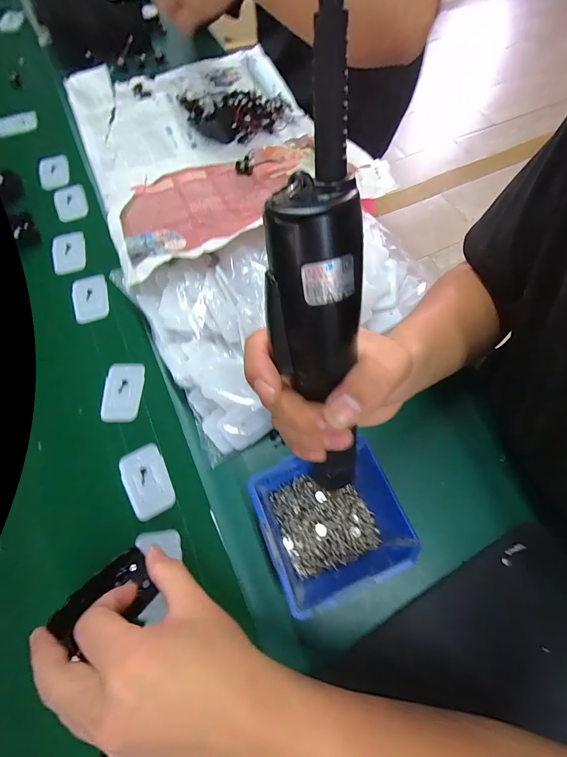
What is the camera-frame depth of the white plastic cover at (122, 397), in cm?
38.0
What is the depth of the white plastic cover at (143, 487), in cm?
34.0
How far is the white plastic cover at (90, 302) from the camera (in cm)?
42.8
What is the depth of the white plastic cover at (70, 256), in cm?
45.9
